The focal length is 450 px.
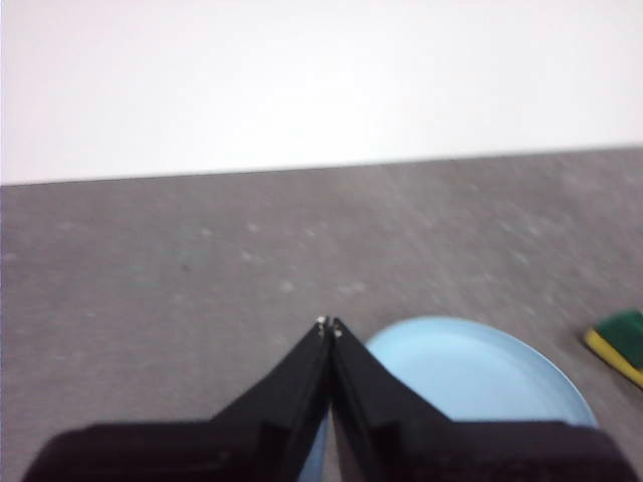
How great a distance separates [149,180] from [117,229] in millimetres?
155

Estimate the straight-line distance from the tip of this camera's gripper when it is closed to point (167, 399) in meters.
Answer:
0.32

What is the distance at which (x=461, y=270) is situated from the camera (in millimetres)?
588

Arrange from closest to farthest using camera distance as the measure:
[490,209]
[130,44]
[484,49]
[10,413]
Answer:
[10,413] < [130,44] < [490,209] < [484,49]

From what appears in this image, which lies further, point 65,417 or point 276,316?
point 276,316

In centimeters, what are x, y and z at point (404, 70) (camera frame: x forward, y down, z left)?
(78.1, -29.2, -12.8)

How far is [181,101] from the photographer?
0.71 metres

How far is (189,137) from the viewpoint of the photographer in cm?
74.5

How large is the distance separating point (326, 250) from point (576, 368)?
1.030 ft

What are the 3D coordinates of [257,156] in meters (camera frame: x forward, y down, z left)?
(0.793, -0.149, 0.124)

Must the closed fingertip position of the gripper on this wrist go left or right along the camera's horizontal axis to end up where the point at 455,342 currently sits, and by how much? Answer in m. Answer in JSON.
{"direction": "right", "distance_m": 0.126}

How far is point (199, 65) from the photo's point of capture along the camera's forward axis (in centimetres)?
69.1

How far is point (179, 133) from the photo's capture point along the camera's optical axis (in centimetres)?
73.8

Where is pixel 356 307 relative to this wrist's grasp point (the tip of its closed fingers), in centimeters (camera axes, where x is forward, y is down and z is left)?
(38.1, 4.8, -3.1)

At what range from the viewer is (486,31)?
78.0cm

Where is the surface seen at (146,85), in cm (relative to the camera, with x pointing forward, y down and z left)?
(68.7, -23.4, 27.4)

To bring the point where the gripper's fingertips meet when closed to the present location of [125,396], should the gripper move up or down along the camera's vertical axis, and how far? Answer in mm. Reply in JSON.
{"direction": "down", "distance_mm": 106}

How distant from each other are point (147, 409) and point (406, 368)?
232 mm

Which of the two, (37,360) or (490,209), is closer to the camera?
(37,360)

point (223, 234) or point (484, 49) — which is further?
point (484, 49)

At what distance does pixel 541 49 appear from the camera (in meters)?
0.82

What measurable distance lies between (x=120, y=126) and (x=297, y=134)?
0.922 feet

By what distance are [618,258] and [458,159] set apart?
0.36m

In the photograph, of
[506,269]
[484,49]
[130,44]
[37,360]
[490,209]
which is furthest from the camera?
[484,49]

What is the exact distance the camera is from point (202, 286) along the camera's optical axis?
528 millimetres

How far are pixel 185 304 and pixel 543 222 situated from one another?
21.24 inches

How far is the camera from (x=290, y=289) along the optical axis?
533 millimetres
